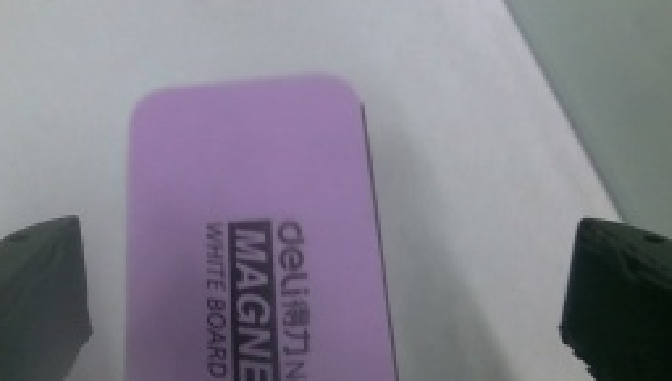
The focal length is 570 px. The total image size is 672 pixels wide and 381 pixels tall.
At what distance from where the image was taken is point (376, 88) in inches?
6.18

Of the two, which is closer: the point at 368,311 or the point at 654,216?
the point at 368,311

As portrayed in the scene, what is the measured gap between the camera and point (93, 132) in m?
0.15

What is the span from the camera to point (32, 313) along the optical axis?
7.2cm

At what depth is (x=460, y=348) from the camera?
0.434ft

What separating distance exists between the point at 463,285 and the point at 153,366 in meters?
0.07

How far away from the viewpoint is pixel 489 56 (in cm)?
16.2

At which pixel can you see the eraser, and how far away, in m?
(269, 287), 0.106 m

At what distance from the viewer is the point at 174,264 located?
0.11 meters

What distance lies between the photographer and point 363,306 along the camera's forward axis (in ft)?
0.35

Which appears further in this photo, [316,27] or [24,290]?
[316,27]

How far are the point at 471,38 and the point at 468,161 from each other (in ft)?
0.12

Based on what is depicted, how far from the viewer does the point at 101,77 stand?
155 millimetres

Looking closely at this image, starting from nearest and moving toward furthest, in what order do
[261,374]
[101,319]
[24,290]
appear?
[24,290], [261,374], [101,319]

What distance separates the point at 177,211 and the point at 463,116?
0.08m

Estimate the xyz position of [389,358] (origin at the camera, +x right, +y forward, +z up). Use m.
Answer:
(0.009, 0.103, -0.030)

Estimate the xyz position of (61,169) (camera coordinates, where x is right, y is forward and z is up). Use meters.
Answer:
(-0.073, 0.145, 0.006)

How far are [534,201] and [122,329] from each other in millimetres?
105
